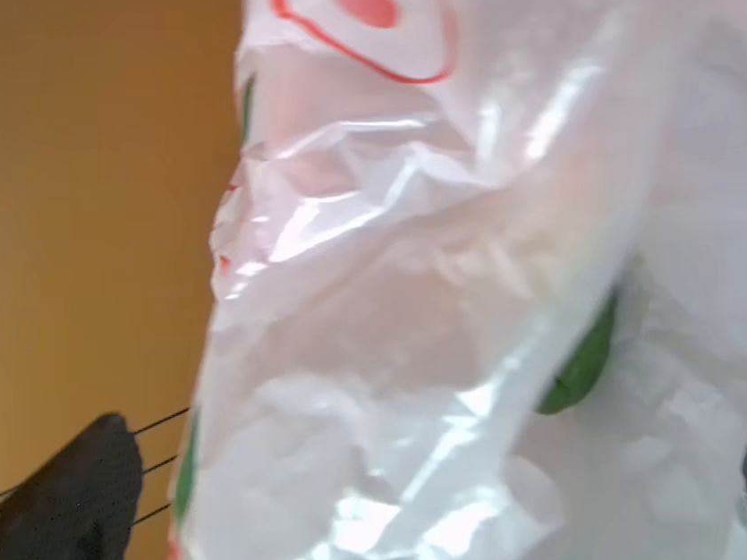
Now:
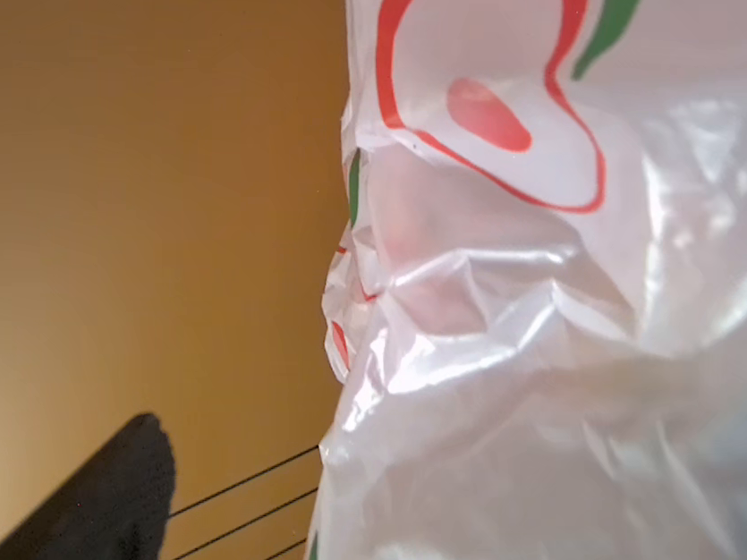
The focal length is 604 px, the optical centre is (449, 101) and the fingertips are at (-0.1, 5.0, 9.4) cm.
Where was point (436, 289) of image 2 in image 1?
[316, 164]
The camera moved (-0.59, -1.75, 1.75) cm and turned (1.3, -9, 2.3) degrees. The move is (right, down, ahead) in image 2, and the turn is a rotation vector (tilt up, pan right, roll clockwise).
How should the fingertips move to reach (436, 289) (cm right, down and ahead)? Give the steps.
In image 1: (316, 164)
Lens distortion: small
Corrected for the turn = (316, 164) rotated by (-1.3, 9, -2.3) degrees = (416, 180)
Shift in y = 180 - 289 = -109 px
Pixels from centre = 180 - 101 = 79 px
Depth = (focal length · move down - pixels from centre · move ahead) / shift = (604 · (-1.75) - 79 · 1.75) / (-109) = (-1057 - 138.25) / (-109) = -1195.25 / (-109) = 11.0 cm
Right of the camera ≈ -0.2 cm
Down from the camera ≈ 3.2 cm
Offset = (right, down, depth) - fingertips = (-0.2, 3.2, 11.0) - (-0.1, 5.0, 9.4) = (-0.1, -1.8, 1.6) cm
Between the fingers? no
